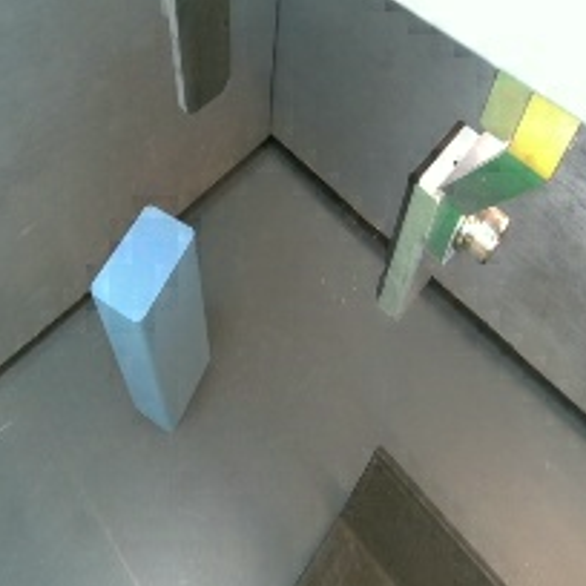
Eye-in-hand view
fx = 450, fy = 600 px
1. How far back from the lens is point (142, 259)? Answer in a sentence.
From the look of it, point (142, 259) is 22.4 cm from the camera.
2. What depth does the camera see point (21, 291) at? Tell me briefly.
The depth of point (21, 291) is 29.6 cm.
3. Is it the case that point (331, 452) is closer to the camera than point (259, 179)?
Yes
